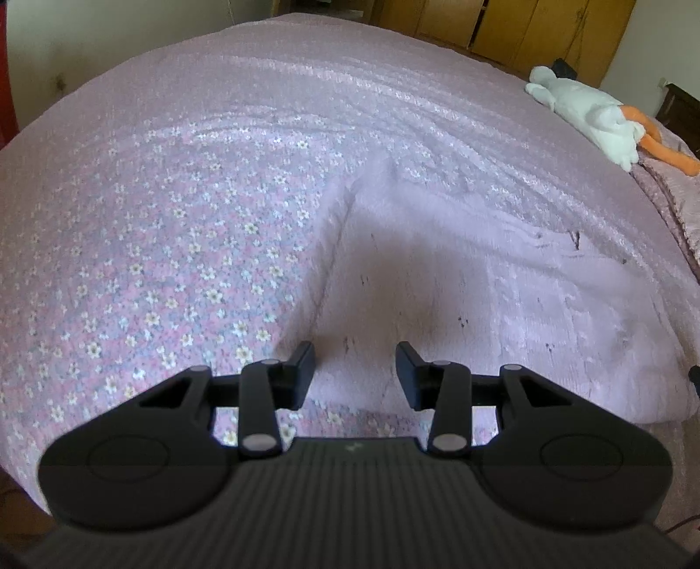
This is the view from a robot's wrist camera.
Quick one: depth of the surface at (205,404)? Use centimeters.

Around 7.7 cm

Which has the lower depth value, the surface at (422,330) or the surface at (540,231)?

The surface at (422,330)

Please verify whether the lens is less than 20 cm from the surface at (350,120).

No

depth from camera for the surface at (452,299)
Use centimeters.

Around 24.6 cm

